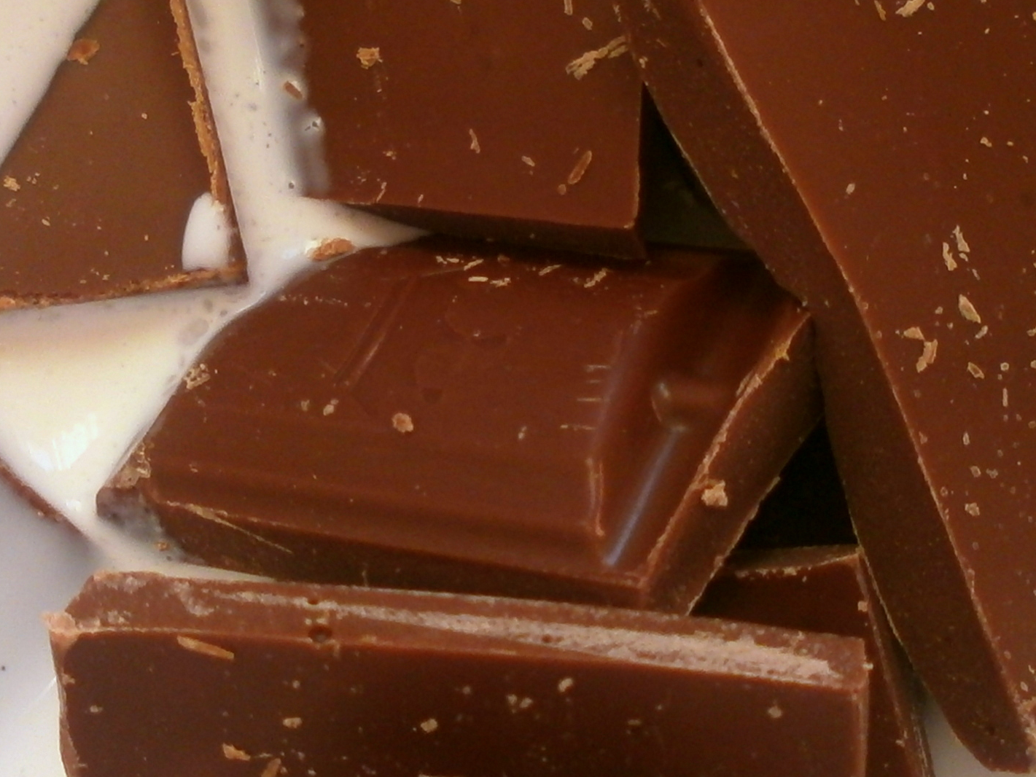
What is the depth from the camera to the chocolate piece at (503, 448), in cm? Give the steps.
Edge pixels: (176, 387), (802, 439)
True size across the line of sight ~ 4.6 cm
Apparent size = sqrt((802 - 176)**2 + (439 - 387)**2) = 628 px
Focal length ~ 2260 px
Distance = focal length * true size / apparent size = 2260 * 4.6 / 628 = 16.6 cm
